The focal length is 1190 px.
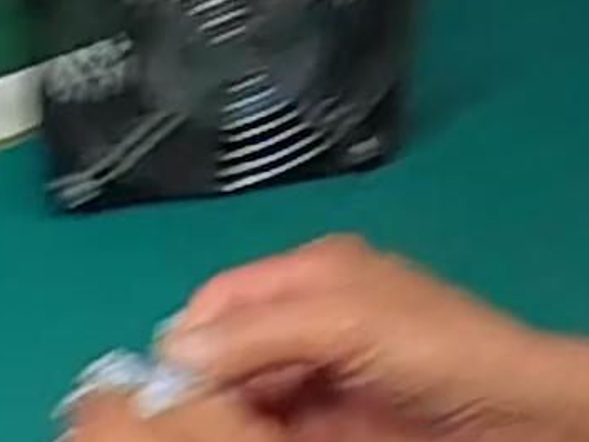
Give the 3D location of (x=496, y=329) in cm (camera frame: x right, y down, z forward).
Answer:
(5.8, 3.1, 35.5)

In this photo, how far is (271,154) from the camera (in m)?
0.490

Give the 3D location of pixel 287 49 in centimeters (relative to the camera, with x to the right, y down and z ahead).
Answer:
(-0.3, -6.5, 45.2)

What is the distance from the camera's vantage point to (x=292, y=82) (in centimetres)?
46.6

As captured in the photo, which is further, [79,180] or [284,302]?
[79,180]

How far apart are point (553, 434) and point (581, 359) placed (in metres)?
0.024

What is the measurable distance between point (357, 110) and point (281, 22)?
0.212ft

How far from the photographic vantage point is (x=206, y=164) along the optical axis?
0.479 meters

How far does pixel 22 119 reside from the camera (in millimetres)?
522

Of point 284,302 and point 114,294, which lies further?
point 114,294

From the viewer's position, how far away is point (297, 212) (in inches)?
20.21

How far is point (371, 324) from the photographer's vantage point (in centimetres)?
34.3

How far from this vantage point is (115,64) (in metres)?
0.509

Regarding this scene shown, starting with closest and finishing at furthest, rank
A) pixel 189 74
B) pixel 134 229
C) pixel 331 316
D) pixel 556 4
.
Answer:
pixel 331 316, pixel 189 74, pixel 134 229, pixel 556 4

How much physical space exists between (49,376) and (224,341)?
7.92 inches

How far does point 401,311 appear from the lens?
34.9 centimetres

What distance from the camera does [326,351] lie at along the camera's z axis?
34.1 centimetres

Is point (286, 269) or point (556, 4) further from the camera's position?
point (556, 4)

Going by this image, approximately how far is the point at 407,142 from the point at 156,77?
127 millimetres

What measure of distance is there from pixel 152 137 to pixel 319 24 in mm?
78

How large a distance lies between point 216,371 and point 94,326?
7.38 inches

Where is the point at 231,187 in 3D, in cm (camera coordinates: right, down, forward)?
(-2.6, -1.4, 49.2)

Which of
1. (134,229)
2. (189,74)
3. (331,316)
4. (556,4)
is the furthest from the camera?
(556,4)
